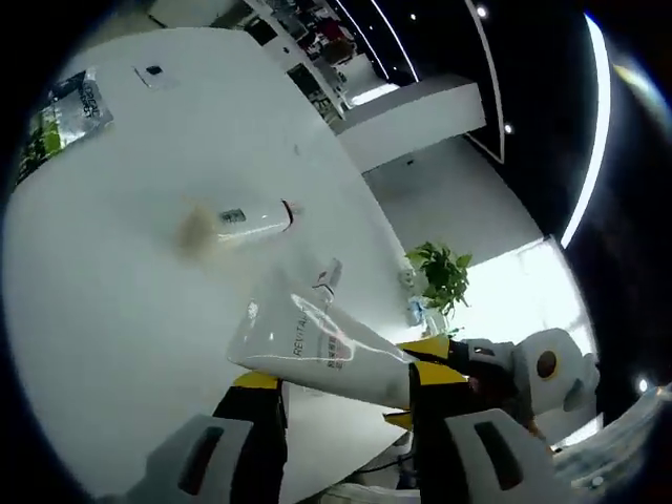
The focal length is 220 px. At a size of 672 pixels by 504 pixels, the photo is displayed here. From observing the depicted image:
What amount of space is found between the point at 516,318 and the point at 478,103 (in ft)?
8.57

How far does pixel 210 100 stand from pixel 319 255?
0.32m

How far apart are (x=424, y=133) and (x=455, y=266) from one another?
2.10 metres

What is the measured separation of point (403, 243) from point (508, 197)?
1.65 m

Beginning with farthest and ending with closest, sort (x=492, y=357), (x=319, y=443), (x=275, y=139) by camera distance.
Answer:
1. (x=275, y=139)
2. (x=319, y=443)
3. (x=492, y=357)

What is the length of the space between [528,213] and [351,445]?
10.288 feet

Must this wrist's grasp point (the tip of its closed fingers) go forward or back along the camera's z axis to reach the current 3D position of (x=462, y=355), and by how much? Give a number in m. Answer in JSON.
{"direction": "forward", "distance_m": 0.037}

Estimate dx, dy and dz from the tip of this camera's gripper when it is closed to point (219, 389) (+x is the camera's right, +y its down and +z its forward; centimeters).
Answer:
(-9.3, 4.4, 0.6)

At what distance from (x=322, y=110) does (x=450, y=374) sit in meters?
4.14

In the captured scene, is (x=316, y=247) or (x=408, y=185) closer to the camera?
(x=316, y=247)

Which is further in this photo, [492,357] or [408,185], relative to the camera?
[408,185]

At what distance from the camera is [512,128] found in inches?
67.53

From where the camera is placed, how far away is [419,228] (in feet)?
9.00

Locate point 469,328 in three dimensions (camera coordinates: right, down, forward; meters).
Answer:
(1.314, 0.661, 2.019)

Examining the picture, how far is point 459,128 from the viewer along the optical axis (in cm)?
219.5

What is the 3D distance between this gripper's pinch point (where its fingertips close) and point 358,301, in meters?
0.33

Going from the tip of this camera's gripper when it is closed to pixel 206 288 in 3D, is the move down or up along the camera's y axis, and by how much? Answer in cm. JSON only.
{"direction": "up", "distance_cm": 3.2}

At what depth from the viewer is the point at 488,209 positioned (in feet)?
7.80

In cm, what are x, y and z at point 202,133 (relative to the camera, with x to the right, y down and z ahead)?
(-17.3, -15.8, 19.0)

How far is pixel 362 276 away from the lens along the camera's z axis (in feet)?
1.76

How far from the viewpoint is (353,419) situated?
0.882 feet

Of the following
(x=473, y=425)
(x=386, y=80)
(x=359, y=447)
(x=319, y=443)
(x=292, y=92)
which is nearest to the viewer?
(x=473, y=425)

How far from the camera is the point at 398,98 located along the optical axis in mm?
2085

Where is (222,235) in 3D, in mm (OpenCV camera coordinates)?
(-94, -23, 148)

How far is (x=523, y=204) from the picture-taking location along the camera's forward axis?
2155mm

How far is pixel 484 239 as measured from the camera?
228.3cm

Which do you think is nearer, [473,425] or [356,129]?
[473,425]
